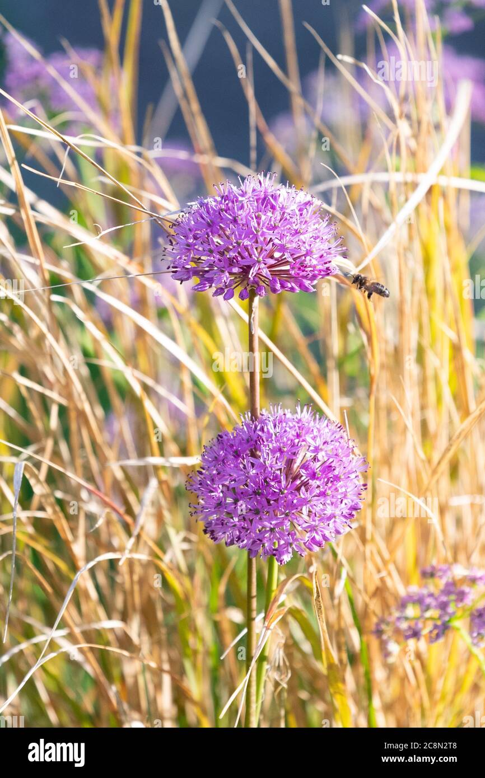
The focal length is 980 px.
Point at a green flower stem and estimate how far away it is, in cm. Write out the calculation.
Position in the image: (251, 562)
Endpoints: (251, 724), (253, 291)
Size in the image = √((253 − 251)² + (724 − 291)²) = 433 px
Actual size ≈ 14.8 cm
Depth = focal length × actual size / size in the image = 980 × 14.8 / 433 = 33.5 cm
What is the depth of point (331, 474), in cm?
32.8
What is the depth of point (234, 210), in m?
0.323
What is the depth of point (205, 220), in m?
0.327
